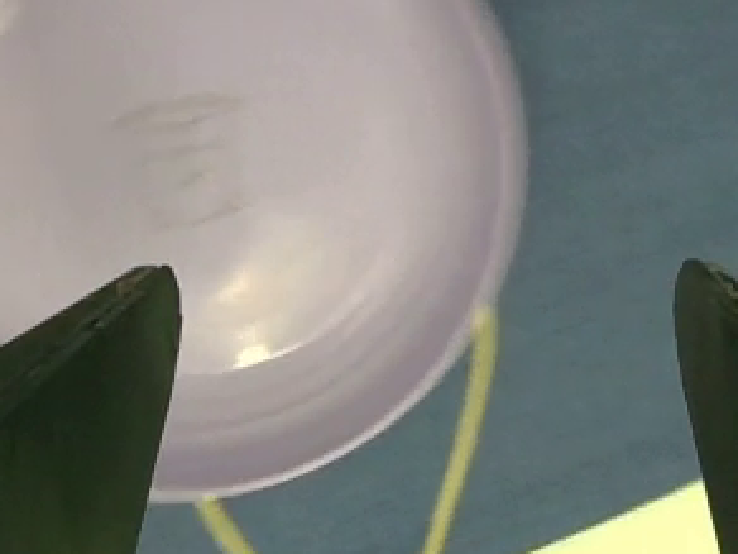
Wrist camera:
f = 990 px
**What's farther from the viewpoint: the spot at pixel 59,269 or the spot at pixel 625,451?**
spot at pixel 625,451

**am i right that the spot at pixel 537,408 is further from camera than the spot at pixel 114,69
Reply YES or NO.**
YES.

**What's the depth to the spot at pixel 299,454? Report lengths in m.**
0.320

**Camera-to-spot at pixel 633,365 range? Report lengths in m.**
0.357

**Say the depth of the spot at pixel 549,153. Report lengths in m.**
0.331

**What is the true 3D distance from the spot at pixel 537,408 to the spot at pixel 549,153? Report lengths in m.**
0.091

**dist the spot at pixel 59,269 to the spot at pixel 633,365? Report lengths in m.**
0.199

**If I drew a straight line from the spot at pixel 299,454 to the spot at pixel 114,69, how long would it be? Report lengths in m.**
0.132

